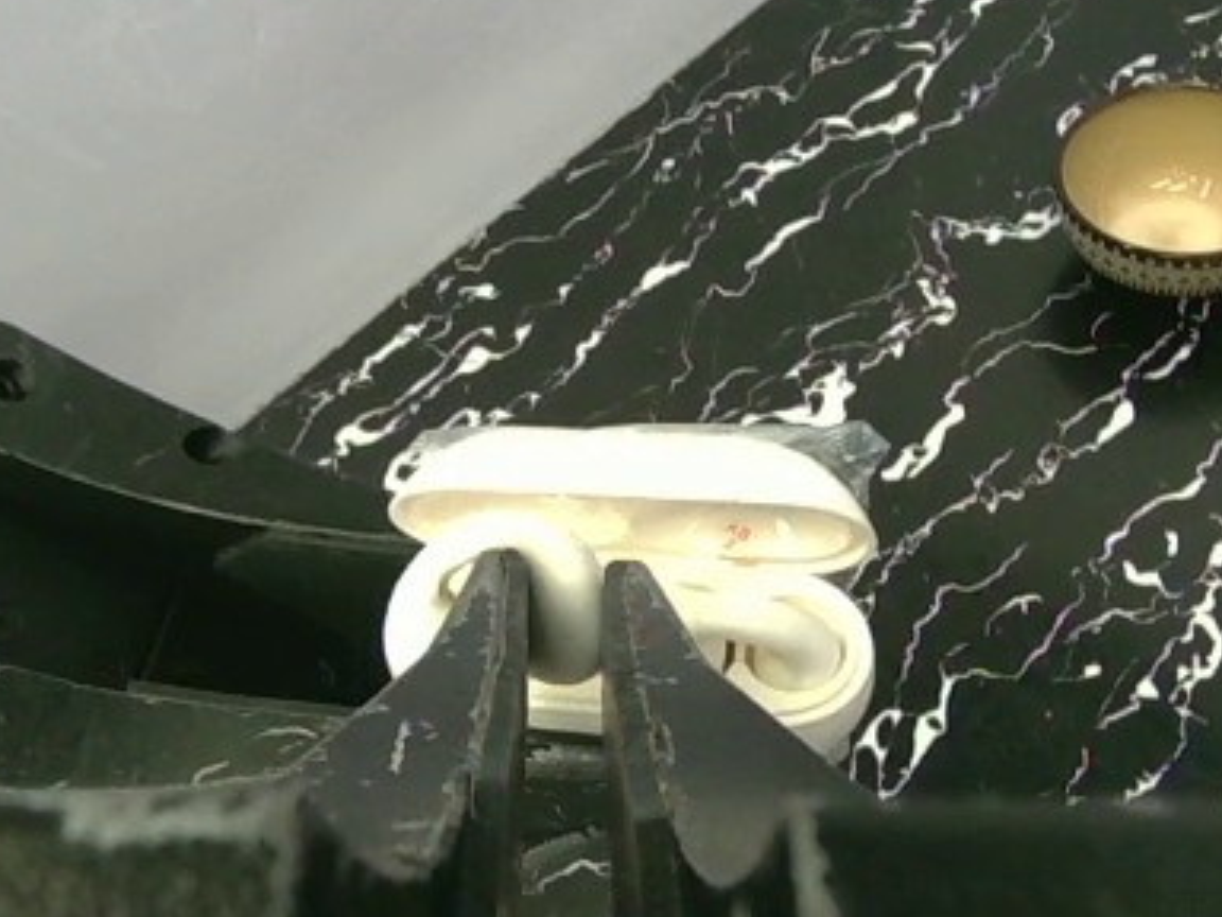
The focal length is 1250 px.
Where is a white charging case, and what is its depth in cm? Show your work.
Location: (736, 520)
Edge pixels: (393, 520), (856, 608)
Apparent span = sqrt((856 - 393)**2 + (608 - 520)**2) = 471 px
Real span ~ 6.4 cm
Depth = focal length * real span / apparent span = 1250 * 6.4 / 471 = 17.0 cm
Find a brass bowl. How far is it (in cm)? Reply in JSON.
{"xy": [1188, 186], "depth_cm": 58.6}
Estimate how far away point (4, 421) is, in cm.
19.0
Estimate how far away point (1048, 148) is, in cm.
65.8
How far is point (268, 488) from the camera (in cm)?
19.6
